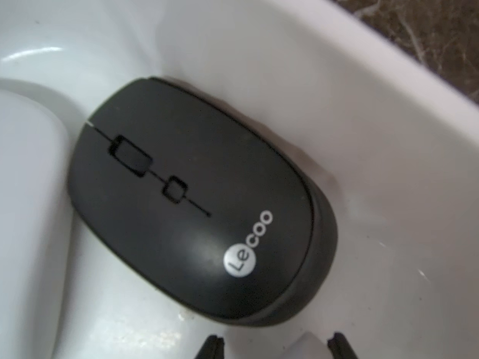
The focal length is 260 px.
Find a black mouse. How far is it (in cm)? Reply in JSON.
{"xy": [199, 203], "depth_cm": 7.8}
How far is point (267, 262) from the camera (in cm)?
7.7
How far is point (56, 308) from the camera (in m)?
0.095
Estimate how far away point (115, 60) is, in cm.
10.2
